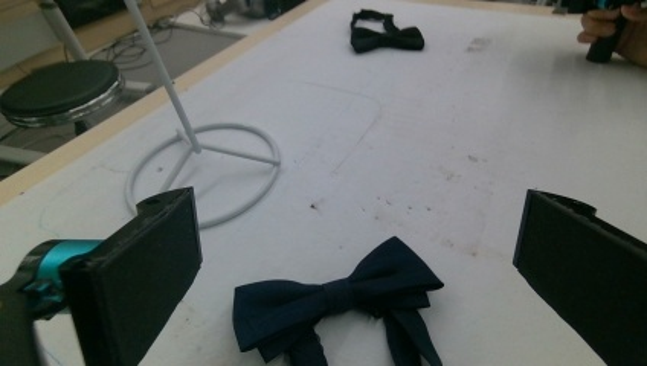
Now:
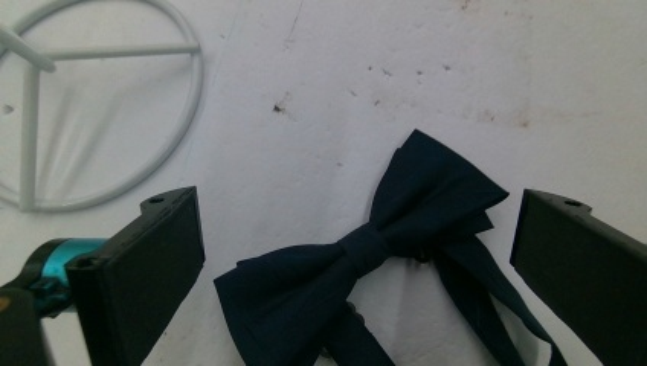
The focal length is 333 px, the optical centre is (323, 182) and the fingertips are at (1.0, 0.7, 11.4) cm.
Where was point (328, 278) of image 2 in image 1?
[307, 301]
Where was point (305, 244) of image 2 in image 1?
[301, 282]
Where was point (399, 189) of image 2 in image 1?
[373, 263]
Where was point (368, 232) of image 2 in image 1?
[343, 282]
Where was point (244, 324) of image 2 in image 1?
[245, 316]
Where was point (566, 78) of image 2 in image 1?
[509, 233]
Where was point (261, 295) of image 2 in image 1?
[261, 301]
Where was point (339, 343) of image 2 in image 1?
[299, 354]
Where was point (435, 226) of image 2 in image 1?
[387, 288]
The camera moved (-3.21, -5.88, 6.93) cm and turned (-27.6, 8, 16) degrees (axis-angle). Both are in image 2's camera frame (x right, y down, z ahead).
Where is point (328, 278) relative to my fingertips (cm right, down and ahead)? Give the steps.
Match in image 1: (307, 301)
Lens distortion: small
Without the rotation = (307, 301) rotated by (27.6, -8, -16) degrees = (272, 144)
Disparity in y = 144 − 278 = -134 px
Pixels from centre = 144 − 182 = -38 px
Depth = (focal length × move down − pixels from centre × move ahead) / disparity = (333 × (-5.88) − (-38) × 6.93) / (-134) = (-1958.04 − (-263.34)) / (-134) = -1694.7 / (-134) = 12.6 cm
Right of the camera = (x − centre x) × depth / focal length = (328 − 323) × 12.6 / 333 = 0.2 cm
Down from the camera = (y − centre y) × depth / focal length = (278 − 182) × 12.6 / 333 = 3.6 cm
From the fingertips = (right, down, depth) − fingertips = (0.2, 3.6, 12.6) − (1.0, 0.7, 11.4) = (-0.8, 2.9, 1.2) cm
Would closing now pinch that exact spot? no
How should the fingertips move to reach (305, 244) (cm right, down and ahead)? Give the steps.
Match in image 1: (301, 282)
Lens distortion: small
Without the rotation = (301, 282) rotated by (27.6, -8, -16) degrees = (260, 129)
Disparity in y = 129 − 244 = -115 px
Pixels from centre = 129 − 182 = -53 px
Depth = (focal length × move down − pixels from centre × move ahead) / disparity = (333 × (-5.88) − (-53) × 6.93) / (-115) = (-1958.04 − (-367.29)) / (-115) = -1590.75 / (-115) = 13.8 cm
Right of the camera = (x − centre x) × depth / focal length = (305 − 323) × 13.8 / 333 = -0.7 cm
Down from the camera = (y − centre y) × depth / focal length = (244 − 182) × 13.8 / 333 = 2.6 cm
From the fingertips = (right, down, depth) − fingertips = (-0.7, 2.6, 13.8) − (1.0, 0.7, 11.4) = (-1.7, 1.9, 2.4) cm
Would closing now pinch that exact spot? no
